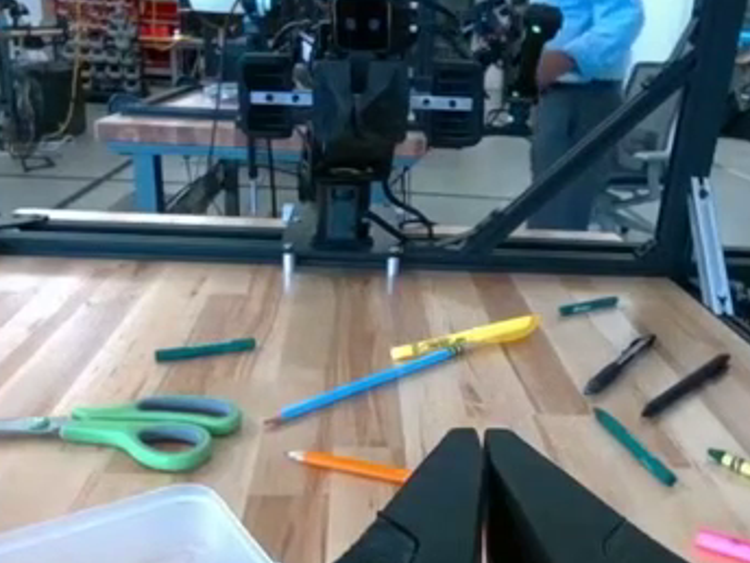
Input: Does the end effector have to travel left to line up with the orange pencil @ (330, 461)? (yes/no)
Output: yes
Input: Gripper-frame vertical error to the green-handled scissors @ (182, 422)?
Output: Shift 0.137 m down.
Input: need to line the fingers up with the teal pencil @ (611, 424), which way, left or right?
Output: Going by the photo, right.
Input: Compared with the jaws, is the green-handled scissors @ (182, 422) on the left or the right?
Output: left
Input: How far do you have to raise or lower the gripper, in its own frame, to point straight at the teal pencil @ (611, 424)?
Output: The gripper should go 0.156 m down.
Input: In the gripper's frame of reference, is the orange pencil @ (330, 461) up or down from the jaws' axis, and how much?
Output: Move the gripper 0.152 m down.
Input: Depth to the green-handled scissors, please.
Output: The depth is 0.433 m.
